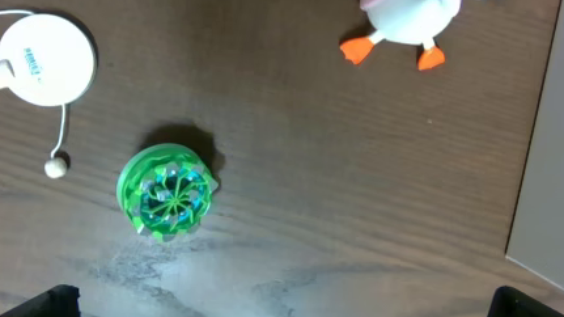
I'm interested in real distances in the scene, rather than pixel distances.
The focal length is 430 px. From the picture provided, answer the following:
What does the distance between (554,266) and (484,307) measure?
6.9 centimetres

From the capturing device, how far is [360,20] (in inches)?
10.36

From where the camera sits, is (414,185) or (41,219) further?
(414,185)

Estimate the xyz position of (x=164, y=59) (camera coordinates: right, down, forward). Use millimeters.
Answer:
(-70, -59, 251)

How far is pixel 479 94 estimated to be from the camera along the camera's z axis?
0.918 ft

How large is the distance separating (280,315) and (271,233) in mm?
57

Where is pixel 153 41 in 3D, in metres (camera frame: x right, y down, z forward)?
(-0.075, -0.069, 0.249)

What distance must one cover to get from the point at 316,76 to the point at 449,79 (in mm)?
88

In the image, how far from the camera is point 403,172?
0.920ft

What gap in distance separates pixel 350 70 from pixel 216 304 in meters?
0.173

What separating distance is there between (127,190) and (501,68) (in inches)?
9.64

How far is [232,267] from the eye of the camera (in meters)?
0.274

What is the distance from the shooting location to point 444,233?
290 mm

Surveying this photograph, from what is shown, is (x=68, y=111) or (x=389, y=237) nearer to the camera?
(x=68, y=111)

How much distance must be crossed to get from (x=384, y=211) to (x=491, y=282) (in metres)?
0.098

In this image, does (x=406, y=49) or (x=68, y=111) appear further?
(x=406, y=49)

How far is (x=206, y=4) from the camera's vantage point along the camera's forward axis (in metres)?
0.250

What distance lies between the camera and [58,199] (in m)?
0.254

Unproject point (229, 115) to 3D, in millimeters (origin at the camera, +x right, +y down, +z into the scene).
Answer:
(-32, -26, 261)

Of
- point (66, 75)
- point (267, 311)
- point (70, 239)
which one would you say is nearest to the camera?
point (66, 75)

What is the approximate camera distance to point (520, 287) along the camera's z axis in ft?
0.996

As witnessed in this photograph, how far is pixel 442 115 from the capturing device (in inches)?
10.97

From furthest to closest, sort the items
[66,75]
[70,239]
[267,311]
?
1. [267,311]
2. [70,239]
3. [66,75]
